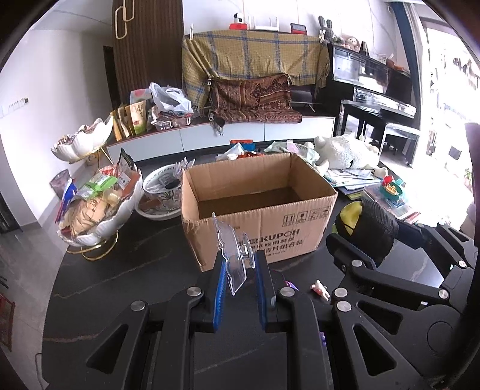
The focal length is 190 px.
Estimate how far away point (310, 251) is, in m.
0.361
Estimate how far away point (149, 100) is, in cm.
123.3
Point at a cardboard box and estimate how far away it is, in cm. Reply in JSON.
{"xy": [261, 216], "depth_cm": 25.0}
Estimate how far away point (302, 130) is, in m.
1.392
